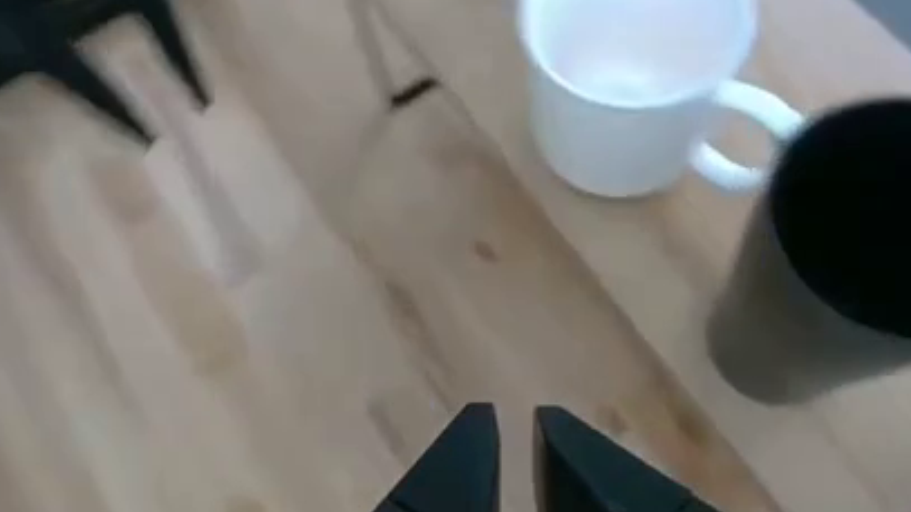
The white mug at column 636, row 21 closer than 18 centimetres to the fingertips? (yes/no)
No
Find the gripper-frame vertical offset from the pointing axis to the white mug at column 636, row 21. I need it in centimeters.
Up 6.4 centimetres
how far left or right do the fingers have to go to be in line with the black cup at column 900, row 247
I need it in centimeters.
Right 14.1 centimetres
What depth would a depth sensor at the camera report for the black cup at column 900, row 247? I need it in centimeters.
25.1 centimetres
